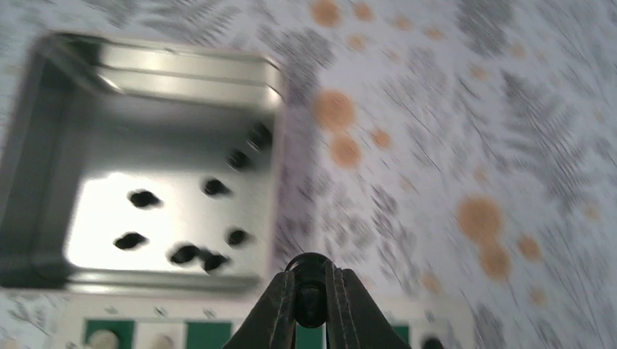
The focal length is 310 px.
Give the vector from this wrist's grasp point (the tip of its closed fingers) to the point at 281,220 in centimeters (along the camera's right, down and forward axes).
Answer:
(-2.6, 0.4, 17.5)

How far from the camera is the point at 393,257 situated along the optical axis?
10.89 inches

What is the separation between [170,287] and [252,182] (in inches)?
4.13

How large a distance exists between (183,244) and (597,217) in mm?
395

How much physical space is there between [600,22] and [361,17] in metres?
0.284

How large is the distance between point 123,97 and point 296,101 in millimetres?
152

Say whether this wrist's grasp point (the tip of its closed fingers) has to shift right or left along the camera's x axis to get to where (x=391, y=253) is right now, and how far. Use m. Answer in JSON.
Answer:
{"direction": "right", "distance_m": 0.071}

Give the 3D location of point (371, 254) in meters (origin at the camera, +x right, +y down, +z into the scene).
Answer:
(0.054, 0.068, 0.275)

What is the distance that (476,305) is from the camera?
0.277 meters

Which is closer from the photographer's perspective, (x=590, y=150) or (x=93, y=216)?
(x=93, y=216)

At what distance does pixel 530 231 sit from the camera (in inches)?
11.70

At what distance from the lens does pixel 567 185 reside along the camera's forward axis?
0.312m

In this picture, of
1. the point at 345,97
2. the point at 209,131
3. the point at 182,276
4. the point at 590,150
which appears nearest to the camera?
the point at 182,276

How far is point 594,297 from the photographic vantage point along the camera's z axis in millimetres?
292

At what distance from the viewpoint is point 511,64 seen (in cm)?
33.2

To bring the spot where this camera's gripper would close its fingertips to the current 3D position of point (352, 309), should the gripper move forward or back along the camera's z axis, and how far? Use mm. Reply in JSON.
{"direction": "back", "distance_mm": 28}

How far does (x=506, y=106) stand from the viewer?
32.1cm

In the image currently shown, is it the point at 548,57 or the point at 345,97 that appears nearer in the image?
the point at 345,97

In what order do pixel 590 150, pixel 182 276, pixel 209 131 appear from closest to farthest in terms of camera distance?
pixel 182 276, pixel 209 131, pixel 590 150

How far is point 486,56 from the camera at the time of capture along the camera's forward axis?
1.084 feet

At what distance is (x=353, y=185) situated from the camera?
28.5cm

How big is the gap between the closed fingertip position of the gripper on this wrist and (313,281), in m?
0.002

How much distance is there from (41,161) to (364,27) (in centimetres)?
30.8

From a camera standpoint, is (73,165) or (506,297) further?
(506,297)

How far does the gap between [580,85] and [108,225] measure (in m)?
0.487

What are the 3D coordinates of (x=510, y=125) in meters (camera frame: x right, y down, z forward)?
(0.206, -0.053, 0.317)

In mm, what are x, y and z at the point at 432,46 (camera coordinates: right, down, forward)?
(128, -136, 324)
